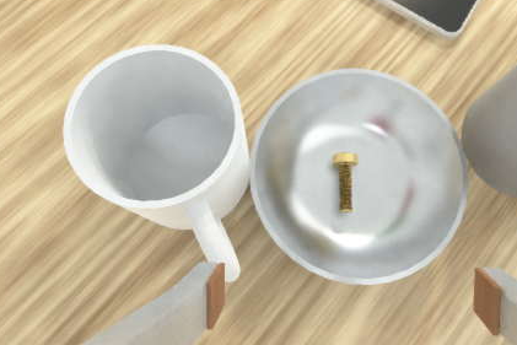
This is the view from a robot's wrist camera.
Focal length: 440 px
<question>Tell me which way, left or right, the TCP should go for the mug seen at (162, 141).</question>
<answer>left</answer>
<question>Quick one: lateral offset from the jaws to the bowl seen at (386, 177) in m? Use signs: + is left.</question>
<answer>-0.034</answer>
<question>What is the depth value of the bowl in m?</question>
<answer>0.274</answer>
